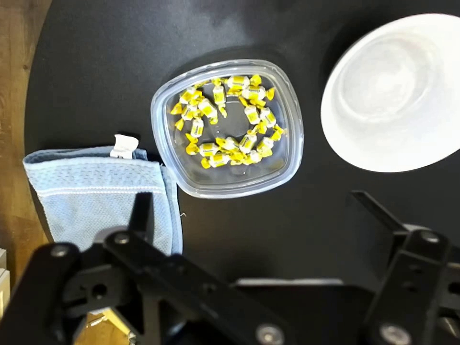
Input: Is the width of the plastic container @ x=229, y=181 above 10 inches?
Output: Nope.
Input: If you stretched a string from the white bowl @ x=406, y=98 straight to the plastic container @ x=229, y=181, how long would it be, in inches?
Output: 9.4
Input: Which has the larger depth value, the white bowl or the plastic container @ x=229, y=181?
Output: plastic container
